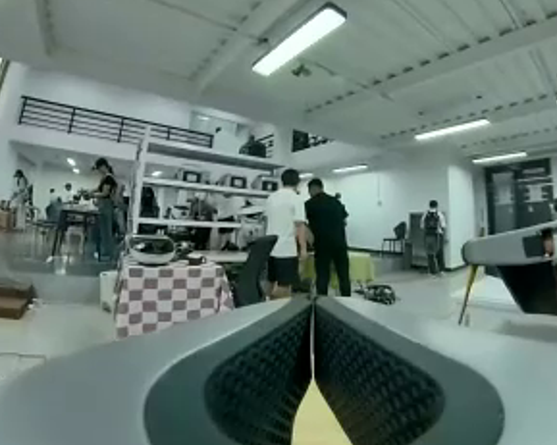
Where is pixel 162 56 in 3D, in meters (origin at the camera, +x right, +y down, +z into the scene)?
(-1.464, -1.943, 3.075)

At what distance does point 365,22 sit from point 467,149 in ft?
12.933

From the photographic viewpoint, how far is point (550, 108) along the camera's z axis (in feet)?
9.892

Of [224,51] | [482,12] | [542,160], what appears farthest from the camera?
[542,160]

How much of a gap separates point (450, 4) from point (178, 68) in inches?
127.40

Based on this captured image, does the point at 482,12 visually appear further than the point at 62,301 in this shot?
No

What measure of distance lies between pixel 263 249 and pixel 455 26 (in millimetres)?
2734

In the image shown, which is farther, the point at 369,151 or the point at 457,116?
the point at 369,151

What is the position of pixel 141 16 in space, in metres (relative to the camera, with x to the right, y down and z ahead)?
(-1.419, -1.944, 2.301)

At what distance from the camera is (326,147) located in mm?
5250

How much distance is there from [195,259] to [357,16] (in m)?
2.478

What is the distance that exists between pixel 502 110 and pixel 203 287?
493.4cm

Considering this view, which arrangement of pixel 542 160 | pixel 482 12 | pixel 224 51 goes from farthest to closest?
pixel 542 160, pixel 224 51, pixel 482 12

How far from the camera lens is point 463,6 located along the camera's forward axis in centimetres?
177.3

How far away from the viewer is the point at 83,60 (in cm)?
293.9

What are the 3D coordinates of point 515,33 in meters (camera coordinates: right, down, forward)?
(2.325, -1.769, 1.894)

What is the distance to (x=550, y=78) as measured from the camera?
2.552 m

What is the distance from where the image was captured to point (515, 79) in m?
2.784

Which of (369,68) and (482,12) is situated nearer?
(482,12)

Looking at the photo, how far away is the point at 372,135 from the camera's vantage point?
495.6cm

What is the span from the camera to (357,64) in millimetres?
3044

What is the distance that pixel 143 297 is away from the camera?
1.726m

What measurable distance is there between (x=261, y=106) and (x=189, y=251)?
114.14 inches
